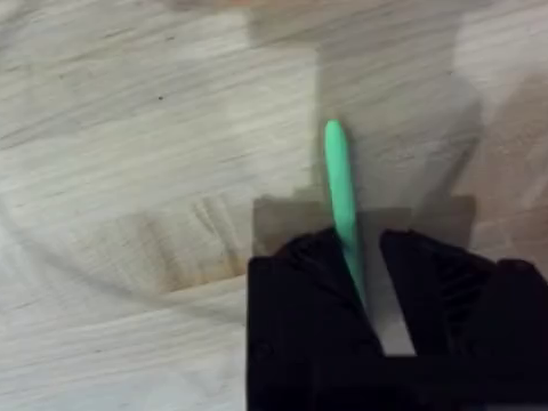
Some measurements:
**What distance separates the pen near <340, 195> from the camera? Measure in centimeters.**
19.7 cm.

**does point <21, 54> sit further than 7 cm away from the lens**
Yes.

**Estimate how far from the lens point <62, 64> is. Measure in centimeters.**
17.6 cm.

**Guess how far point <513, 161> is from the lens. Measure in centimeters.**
19.7 cm.

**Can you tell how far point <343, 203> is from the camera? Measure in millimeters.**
199 mm.

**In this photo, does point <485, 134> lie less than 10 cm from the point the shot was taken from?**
No.

